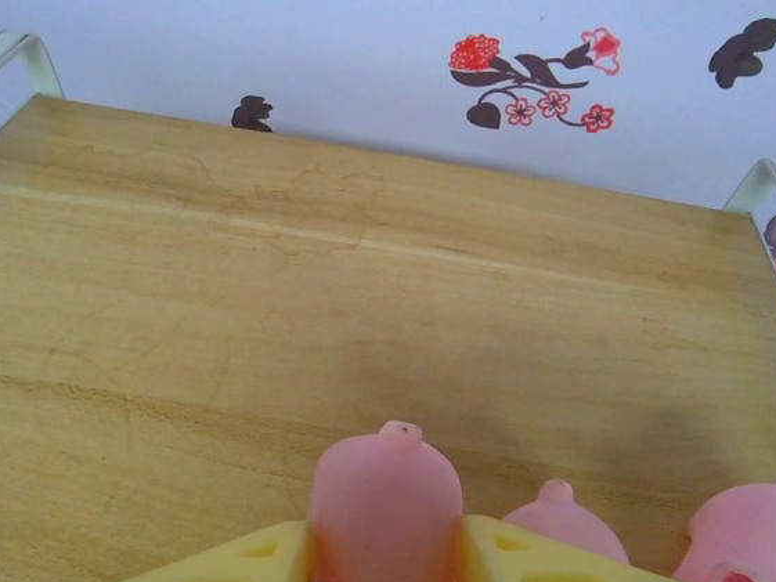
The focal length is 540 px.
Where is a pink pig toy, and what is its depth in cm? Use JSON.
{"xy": [386, 494], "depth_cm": 8.4}
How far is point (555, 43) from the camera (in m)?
0.34
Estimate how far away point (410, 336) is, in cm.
16.1
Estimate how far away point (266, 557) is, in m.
0.08
